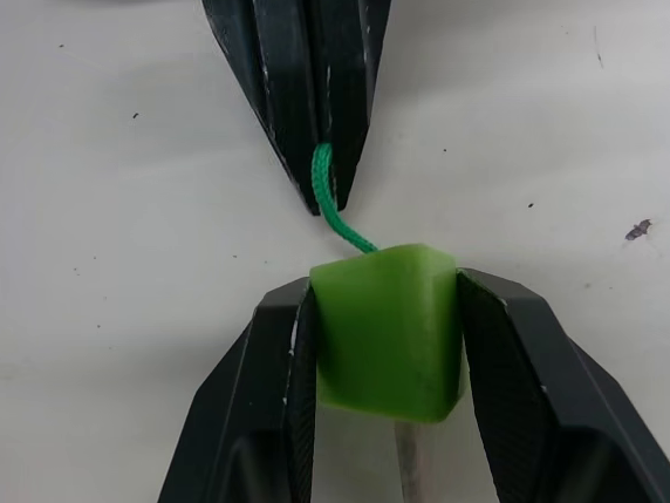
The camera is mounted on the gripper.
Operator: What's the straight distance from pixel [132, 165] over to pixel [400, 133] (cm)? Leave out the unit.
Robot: 6
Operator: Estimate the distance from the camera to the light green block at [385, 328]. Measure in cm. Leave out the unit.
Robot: 8
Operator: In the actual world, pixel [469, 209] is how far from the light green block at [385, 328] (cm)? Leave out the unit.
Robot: 4
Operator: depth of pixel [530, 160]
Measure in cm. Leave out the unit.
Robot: 10
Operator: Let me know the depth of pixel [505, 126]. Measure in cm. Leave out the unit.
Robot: 11
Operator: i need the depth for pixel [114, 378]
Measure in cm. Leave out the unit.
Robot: 10
